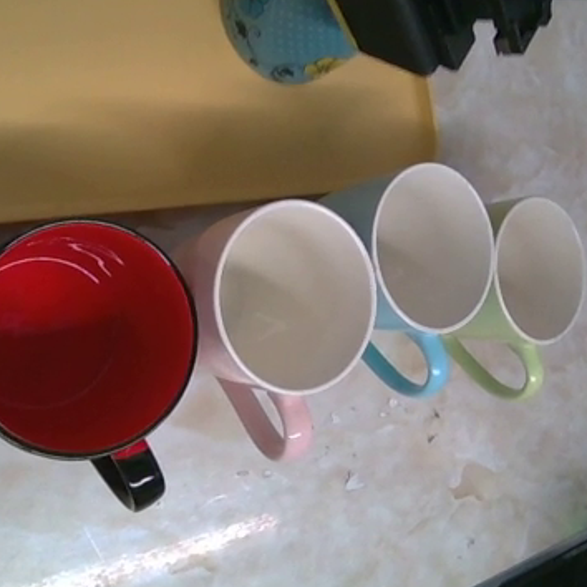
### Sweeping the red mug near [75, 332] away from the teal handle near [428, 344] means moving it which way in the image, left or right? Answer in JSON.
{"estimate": "left"}

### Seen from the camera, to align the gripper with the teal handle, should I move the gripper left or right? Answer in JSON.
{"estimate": "right"}

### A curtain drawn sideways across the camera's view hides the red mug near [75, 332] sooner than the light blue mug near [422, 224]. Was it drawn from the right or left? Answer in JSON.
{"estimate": "left"}

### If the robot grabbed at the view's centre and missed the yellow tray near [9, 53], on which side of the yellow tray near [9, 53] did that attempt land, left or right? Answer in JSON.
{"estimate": "right"}

